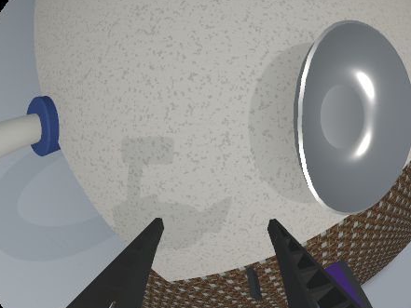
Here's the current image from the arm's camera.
> Camera-to-bowl at (352, 117) range? Report lengths in cm.
12.6 centimeters
> Compare the depth of the spot at (95, 232) and the spot at (187, 71). Which is farther?
The spot at (95, 232)
> Which of the spot at (191, 141) and the spot at (168, 232) is at the front, depth-wise?
The spot at (191, 141)
> Depth of the spot at (351, 190) from the viewer? Report lengths in cm.
12.4 centimeters
> The spot at (187, 71) is how far from the bowl at (352, 117)? Report lengths in cm.
18.4 centimeters
> what depth is the spot at (84, 272) at
Report lengths in cm.
21.7 centimeters
> What depth would a depth sensor at the camera report for the spot at (250, 104)? Report lengths in cm.
14.0 centimeters
